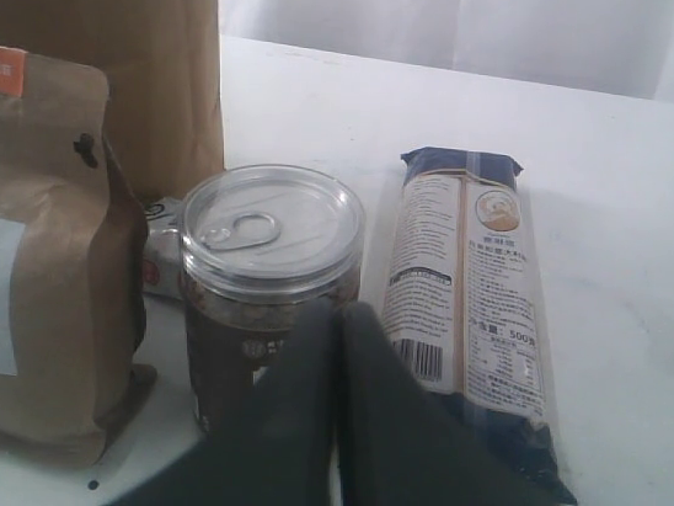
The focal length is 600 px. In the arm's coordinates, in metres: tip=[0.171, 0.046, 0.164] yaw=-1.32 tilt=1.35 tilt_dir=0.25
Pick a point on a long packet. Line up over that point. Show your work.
Long packet: at (470, 272)
Where the gripper would land: below the image
Gap right in the image ≈ 0.087 m
Gap up in the image ≈ 0.203 m
Image right, in the arm's axes = (cos(yaw), sin(yaw)) = (cos(-1.32), sin(-1.32)) = (0.248, -0.969)
Image up, in the arm's axes = (-sin(yaw), cos(yaw)) = (0.969, 0.248)
Move = gap right × image right + gap up × image up = 0.087 × (0.248, -0.969) + 0.203 × (0.969, 0.248) = (0.218, -0.034) m
New position = tip + move = (0.171, 0.046) + (0.218, -0.034) = (0.389, 0.012) m
Length of the move = √(0.218² + (-0.034)²) = 0.221 m
Lined up to begin with (within 0.02 m)? 0.221 ≥ 0.02, so no
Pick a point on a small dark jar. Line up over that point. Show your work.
Small dark jar: at (268, 298)
Where the gripper would land: below the image
Gap right in the image ≈ -0.025 m
Gap up in the image ≈ 0.091 m
Image right, in the arm's axes = (cos(yaw), sin(yaw)) = (cos(-1.32), sin(-1.32)) = (0.248, -0.969)
Image up, in the arm's axes = (-sin(yaw), cos(yaw)) = (0.969, 0.248)
Move = gap right × image right + gap up × image up = -0.025 × (0.248, -0.969) + 0.091 × (0.969, 0.248) = (0.082, 0.047) m
New position = tip + move = (0.171, 0.046) + (0.082, 0.047) = (0.253, 0.093) m
Length of the move = √(0.082² + 0.047²) = 0.095 m
Lined up to begin with (within 0.02 m)? 0.095 ≥ 0.02, so no
